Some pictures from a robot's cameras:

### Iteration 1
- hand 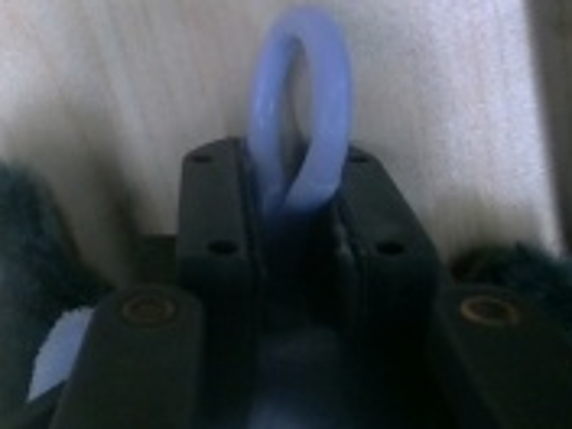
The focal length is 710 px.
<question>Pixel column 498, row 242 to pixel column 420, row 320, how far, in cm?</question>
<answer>3.6 centimetres.</answer>
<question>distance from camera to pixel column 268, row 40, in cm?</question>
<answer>9.9 centimetres.</answer>
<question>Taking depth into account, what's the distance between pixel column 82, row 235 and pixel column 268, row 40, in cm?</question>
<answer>3.7 centimetres.</answer>
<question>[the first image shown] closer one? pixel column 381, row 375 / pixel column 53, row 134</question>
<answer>Pixel column 381, row 375.</answer>

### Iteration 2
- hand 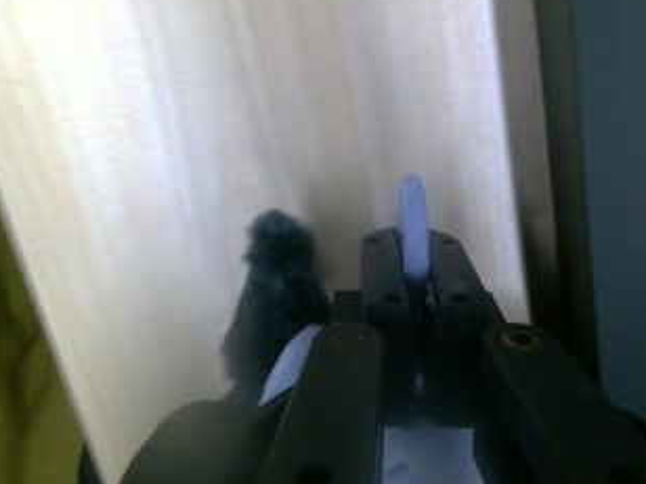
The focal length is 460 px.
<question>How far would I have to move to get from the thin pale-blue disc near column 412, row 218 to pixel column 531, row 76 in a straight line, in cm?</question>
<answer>4.9 centimetres.</answer>
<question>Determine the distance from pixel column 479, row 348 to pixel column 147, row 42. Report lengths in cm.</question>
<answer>10.9 centimetres.</answer>
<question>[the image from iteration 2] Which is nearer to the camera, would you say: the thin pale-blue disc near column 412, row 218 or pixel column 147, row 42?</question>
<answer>The thin pale-blue disc near column 412, row 218.</answer>
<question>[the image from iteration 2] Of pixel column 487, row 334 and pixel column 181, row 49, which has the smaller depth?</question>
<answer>Pixel column 487, row 334.</answer>
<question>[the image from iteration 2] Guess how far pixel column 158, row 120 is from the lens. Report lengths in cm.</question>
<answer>12.6 centimetres.</answer>
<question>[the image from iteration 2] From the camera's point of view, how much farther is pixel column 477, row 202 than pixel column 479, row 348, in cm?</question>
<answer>4.0 centimetres.</answer>
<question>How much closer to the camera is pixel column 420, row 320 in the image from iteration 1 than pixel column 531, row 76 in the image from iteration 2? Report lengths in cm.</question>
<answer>2.8 centimetres.</answer>
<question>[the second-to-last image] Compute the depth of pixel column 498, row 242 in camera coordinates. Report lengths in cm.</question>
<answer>10.7 centimetres.</answer>
